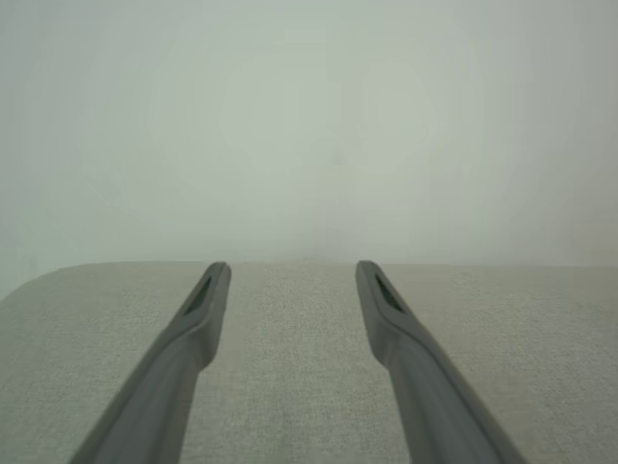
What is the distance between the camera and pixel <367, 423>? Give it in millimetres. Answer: Approximately 199 millimetres
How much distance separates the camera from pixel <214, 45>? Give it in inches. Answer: Approximately 19.9 inches
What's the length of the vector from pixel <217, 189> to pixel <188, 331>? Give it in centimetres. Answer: Approximately 55.3 centimetres
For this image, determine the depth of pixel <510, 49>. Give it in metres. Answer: Approximately 0.561 metres
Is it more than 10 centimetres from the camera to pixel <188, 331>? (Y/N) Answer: N
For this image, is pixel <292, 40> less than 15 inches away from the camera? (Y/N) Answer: N
